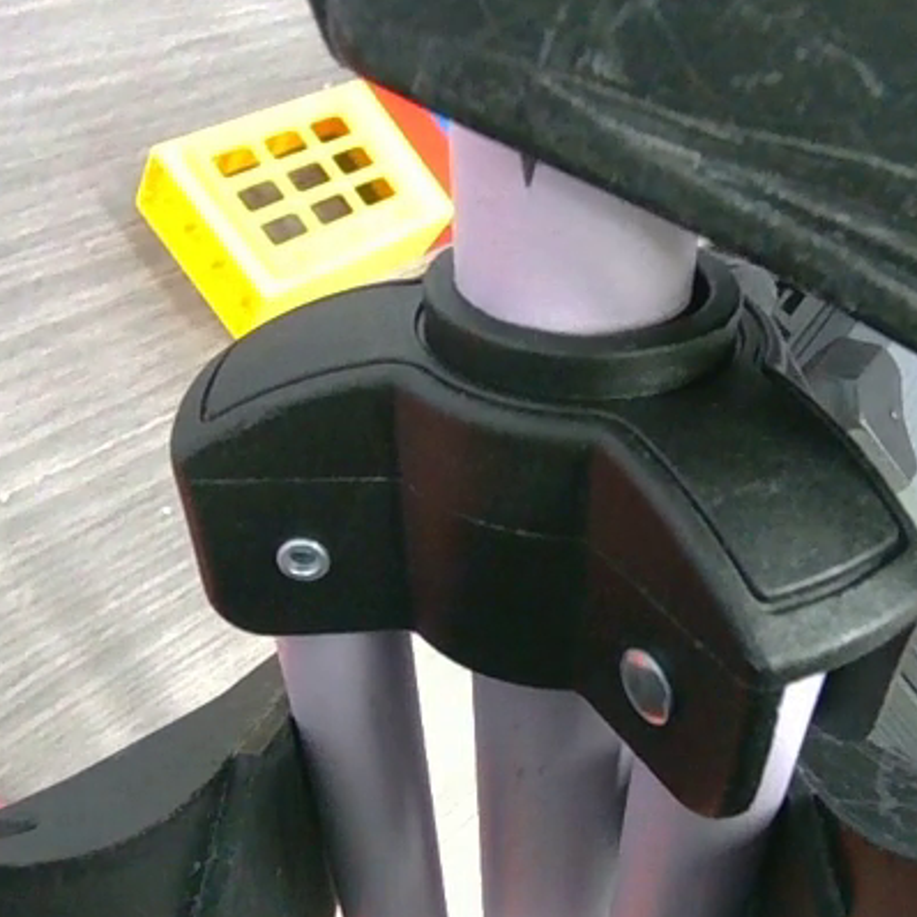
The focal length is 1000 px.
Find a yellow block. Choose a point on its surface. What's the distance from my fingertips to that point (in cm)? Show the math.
Where the fingertips would meet: at (510, 639), depth: about 14.9 cm
Yellow block: at (291, 201), depth: about 35.1 cm
Ahead = object depth - fingertip depth = 35.1 - 14.9 = 20.2 cm
Right of the fingertips: about -8.2 cm
Down from the fingertips: about -13.0 cm
Total distance = sqrt(ahead^2 + right^2 + down^2) = sqrt(20.2^2 + (-8.2)^2 + (-13.0)^2) = 25.4 cm
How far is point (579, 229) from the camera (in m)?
0.074
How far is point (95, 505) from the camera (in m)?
0.316
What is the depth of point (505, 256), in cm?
7.7
